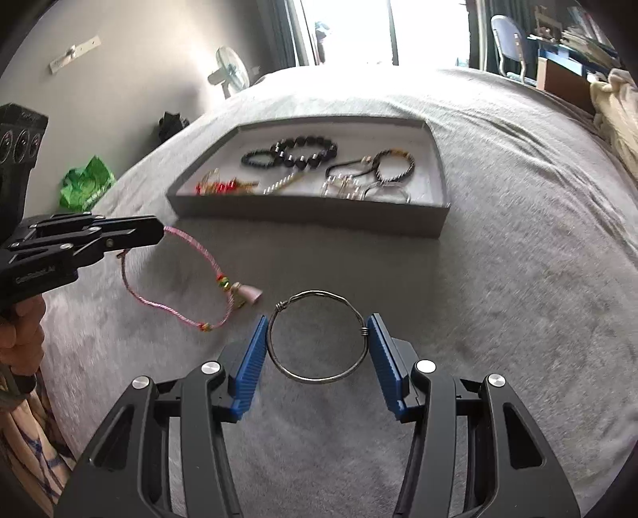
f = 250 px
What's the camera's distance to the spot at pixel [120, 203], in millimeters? 347
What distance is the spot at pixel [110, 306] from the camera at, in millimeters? 188
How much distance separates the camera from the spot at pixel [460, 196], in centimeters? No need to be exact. 21
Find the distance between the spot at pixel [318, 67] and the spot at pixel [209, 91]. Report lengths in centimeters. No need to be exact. 119
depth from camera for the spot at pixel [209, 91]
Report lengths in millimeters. 1434
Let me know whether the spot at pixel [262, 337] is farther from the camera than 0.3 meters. no
